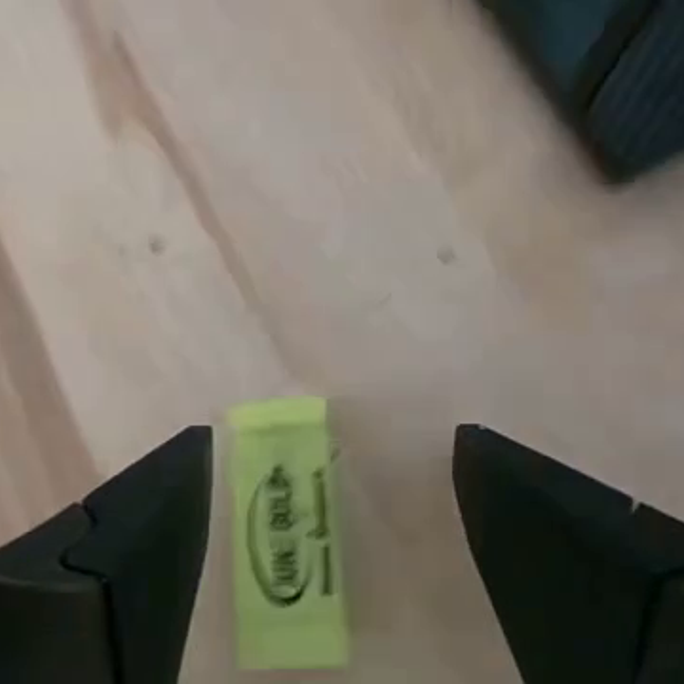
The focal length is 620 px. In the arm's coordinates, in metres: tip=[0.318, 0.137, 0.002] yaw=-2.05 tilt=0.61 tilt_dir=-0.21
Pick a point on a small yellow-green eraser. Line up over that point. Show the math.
Small yellow-green eraser: pixel (284, 559)
Going straight down, the gripper lands at: (336, 450)
Gap right in the picture ~ -0.010 m
Gap up in the picture ~ -0.020 m
Picture right, in the arm's axes = (cos(yaw), sin(yaw)) = (cos(-2.05), sin(-2.05)) = (-0.461, -0.887)
Picture up, in the arm's axes = (-sin(yaw), cos(yaw)) = (0.887, -0.461)
Move = gap right * picture right + gap up * picture up = -0.010 * (-0.461, -0.887) + (-0.020) * (0.887, -0.461) = (-0.013, 0.018) m
Target = tip + move = (0.318, 0.137) + (-0.013, 0.018) = (0.305, 0.155) m
Distance to move = sqrt((-0.013)**2 + 0.018**2) = 0.022 m
Lined up before moving (within 0.02 m)? 0.022 >= 0.02, so no
